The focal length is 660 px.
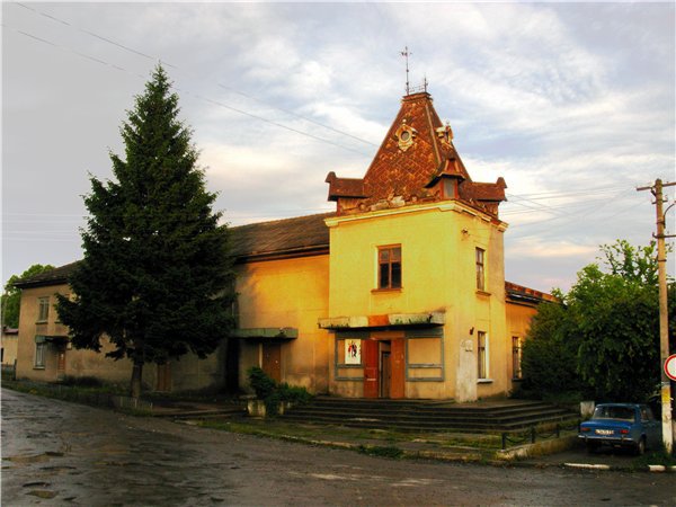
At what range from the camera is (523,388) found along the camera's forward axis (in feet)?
100

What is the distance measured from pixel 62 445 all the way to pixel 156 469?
4.19 metres

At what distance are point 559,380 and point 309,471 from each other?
18143 millimetres

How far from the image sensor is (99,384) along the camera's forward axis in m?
36.0

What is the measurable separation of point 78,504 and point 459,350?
56.1ft

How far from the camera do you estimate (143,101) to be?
1057 inches

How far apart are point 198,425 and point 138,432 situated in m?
3.19

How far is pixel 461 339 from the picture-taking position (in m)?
25.4

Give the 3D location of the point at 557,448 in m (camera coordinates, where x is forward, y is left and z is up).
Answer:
(18.98, -6.26, -5.58)

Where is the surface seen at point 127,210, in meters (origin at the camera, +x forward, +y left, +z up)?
(25.47, 8.05, 1.66)

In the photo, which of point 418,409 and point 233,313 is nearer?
point 418,409

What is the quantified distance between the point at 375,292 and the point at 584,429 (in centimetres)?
1052

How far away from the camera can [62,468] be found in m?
13.5

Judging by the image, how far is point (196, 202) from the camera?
26812 mm

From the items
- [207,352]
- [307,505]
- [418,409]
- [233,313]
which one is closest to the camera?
[307,505]

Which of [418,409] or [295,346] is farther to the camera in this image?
[295,346]

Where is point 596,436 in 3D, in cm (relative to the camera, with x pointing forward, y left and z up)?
(1828, -711, -504)

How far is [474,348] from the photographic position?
26.2m

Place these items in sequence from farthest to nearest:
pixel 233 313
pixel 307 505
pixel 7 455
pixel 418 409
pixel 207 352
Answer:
1. pixel 233 313
2. pixel 207 352
3. pixel 418 409
4. pixel 7 455
5. pixel 307 505

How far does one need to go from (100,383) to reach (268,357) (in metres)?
11.0

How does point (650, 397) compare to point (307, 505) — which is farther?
point (650, 397)

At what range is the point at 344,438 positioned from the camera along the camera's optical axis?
20.2 meters

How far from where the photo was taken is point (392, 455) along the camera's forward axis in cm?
1758
